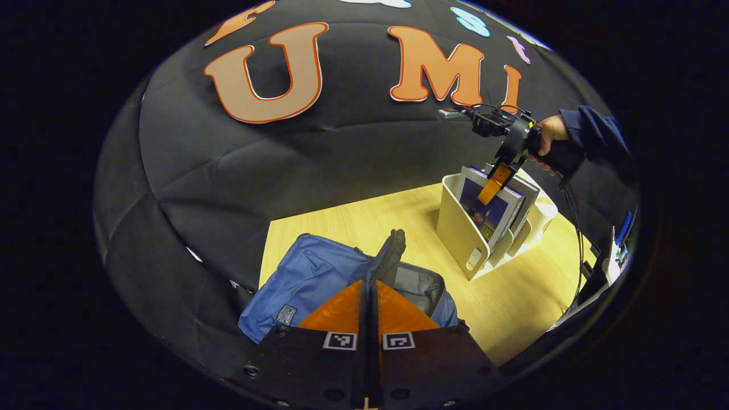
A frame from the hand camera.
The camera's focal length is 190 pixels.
Input: Can you measure the blue schoolbag at (x=307, y=273) to pixel (x=259, y=126), in centimeters?
Output: ~43.3 cm
Input: Camera distance of the blue schoolbag at (x=307, y=273), in centimeters?
Output: ~33.8 cm
Input: Is the white bookshelf at (x=455, y=228) farther from the camera than pixel (x=391, y=130), or is it the other way around?
Output: pixel (x=391, y=130)
Input: how far away is pixel (x=259, y=126) from the camera in this shot
[centimeters]
Output: ~37.7 cm
Input: Estimate the camera's range to pixel (x=339, y=89). [centimeters]
Output: ~35.2 cm
